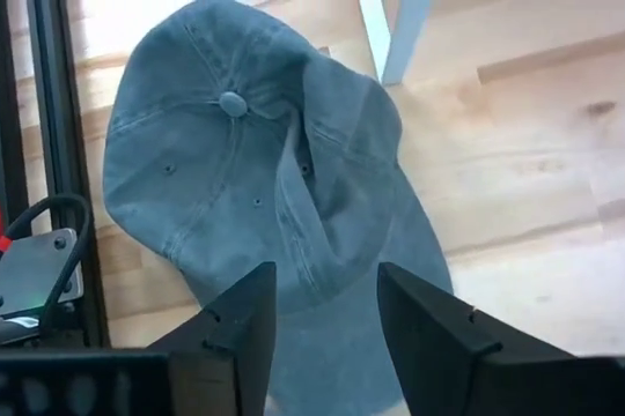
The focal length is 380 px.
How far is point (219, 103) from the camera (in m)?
0.226
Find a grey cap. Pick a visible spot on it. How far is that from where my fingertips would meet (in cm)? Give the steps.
Where the fingertips would meet: at (328, 277), depth ≈ 11.0 cm
Grey cap: at (244, 172), depth ≈ 23.7 cm
Forward = object depth - fingertip depth = 23.7 - 11.0 = 12.7 cm
Right of the fingertips ≈ -4.1 cm
Down from the fingertips ≈ -4.4 cm
Total distance = √(forward² + right² + down²) = √(12.7² + (-4.1)² + (-4.4)²) = 14.1 cm
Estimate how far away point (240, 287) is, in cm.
8.7
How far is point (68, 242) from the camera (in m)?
0.267
